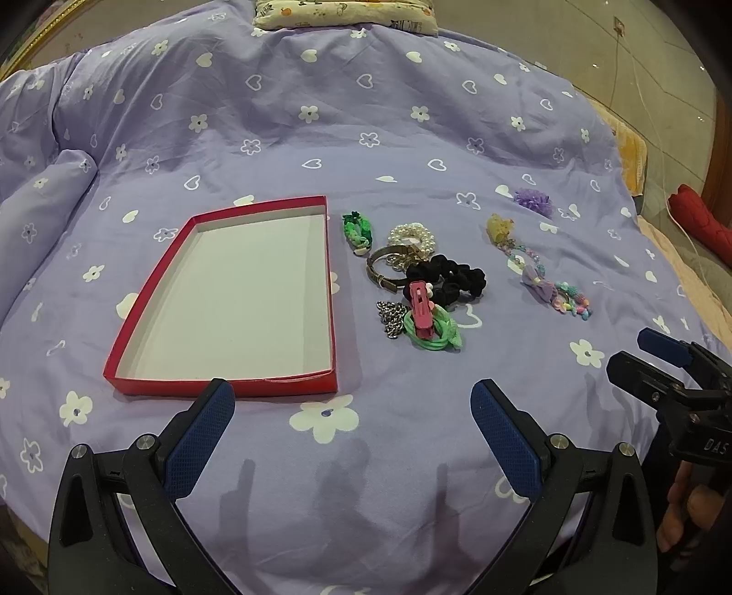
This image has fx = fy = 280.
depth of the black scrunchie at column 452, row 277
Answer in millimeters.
259

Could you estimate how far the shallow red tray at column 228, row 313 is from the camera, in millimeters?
261

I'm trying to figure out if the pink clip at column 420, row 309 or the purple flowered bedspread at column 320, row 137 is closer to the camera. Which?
pink clip

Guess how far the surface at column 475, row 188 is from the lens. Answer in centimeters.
46.6

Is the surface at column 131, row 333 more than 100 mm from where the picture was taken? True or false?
True.

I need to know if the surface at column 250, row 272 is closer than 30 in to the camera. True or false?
True.

